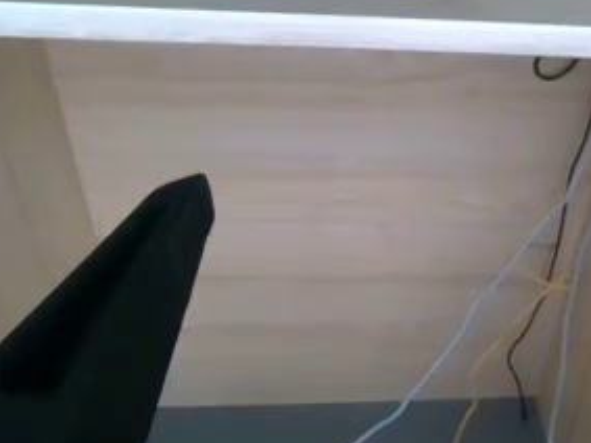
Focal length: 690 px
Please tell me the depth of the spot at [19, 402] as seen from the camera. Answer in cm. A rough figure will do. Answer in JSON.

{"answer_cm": 8}

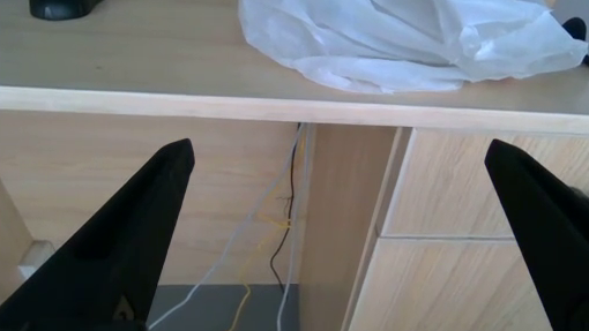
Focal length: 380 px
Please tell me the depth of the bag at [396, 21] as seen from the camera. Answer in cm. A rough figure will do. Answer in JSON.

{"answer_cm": 27}

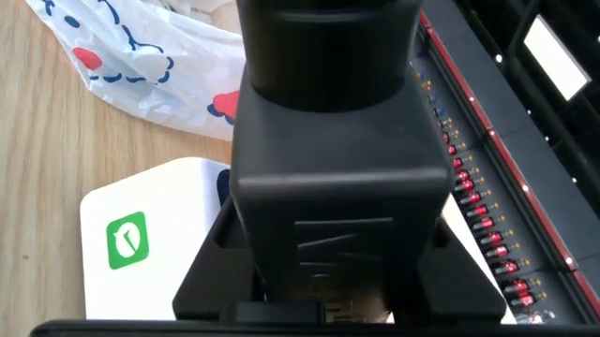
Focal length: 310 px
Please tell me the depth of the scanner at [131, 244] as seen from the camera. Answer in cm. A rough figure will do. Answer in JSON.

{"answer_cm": 11}

